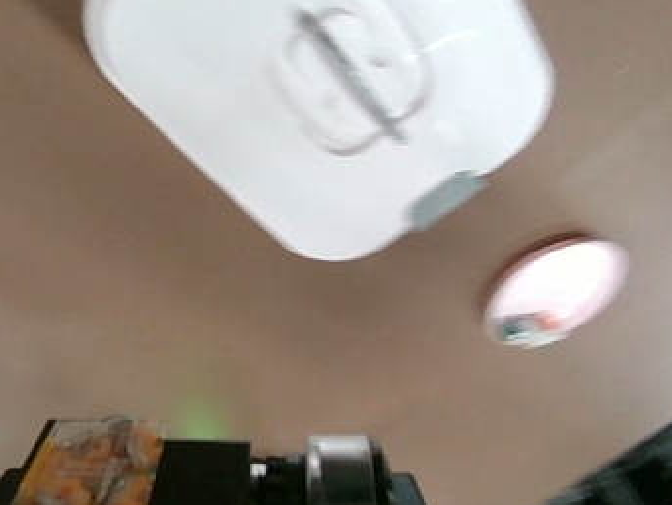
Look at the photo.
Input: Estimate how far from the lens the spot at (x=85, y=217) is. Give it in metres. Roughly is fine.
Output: approx. 0.70 metres
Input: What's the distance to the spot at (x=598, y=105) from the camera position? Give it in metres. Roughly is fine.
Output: approx. 0.84 metres
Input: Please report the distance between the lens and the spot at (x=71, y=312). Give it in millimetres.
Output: approx. 778 millimetres
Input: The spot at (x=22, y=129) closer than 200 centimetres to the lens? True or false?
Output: true
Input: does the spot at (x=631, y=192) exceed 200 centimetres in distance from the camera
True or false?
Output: false
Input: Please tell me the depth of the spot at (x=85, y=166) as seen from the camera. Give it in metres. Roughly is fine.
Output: approx. 0.67 metres
